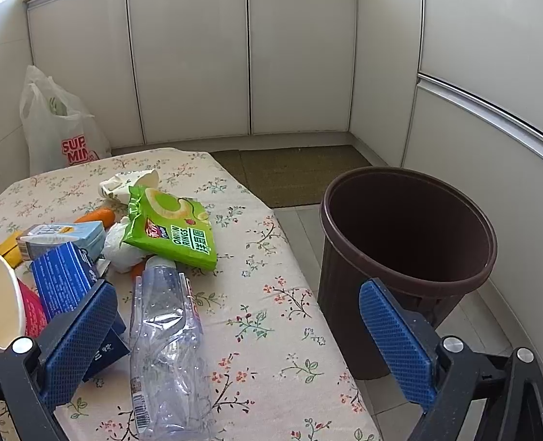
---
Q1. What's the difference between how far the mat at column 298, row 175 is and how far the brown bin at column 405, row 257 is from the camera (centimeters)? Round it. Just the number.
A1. 50

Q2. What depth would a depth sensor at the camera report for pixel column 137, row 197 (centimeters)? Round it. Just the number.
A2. 33

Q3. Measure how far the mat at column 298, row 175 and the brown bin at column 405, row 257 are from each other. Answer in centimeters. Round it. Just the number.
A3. 57

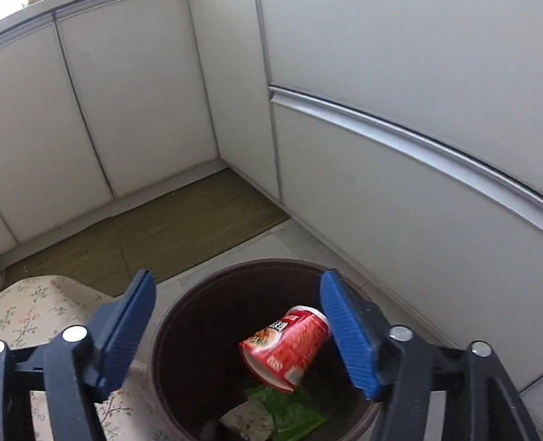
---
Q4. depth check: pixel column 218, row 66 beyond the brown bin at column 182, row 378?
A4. yes

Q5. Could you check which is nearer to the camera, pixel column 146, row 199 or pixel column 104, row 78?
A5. pixel column 104, row 78

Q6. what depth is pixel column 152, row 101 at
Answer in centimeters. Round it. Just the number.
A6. 83

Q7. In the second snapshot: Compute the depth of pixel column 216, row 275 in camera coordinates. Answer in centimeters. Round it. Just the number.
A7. 37

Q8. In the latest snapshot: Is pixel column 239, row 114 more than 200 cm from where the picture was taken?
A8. no

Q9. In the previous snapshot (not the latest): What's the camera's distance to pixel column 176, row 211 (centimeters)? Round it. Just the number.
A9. 36

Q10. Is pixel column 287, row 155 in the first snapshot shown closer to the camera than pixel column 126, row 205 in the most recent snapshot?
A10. no

